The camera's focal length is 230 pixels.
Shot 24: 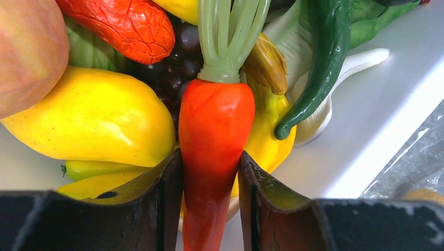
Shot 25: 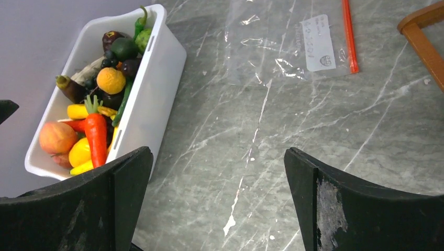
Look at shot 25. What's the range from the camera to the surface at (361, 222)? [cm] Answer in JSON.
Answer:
{"value_cm": 6.5}
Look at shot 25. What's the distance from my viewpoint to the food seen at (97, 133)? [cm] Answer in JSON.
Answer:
{"value_cm": 46.5}
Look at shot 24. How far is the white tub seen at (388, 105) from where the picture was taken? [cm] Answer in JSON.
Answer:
{"value_cm": 15.4}
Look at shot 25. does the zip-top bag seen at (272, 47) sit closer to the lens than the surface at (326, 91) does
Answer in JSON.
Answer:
{"value": false}
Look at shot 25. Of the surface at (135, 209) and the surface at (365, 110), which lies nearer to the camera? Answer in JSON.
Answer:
{"value": "surface at (135, 209)"}
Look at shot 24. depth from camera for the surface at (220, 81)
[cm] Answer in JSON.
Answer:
{"value_cm": 11.3}
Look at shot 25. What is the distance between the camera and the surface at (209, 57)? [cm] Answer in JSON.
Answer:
{"value_cm": 58.9}
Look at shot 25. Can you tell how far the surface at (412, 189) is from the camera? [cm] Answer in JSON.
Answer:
{"value_cm": 32.7}
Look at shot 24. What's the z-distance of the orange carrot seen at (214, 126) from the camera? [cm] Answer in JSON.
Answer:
{"value_cm": 11.3}
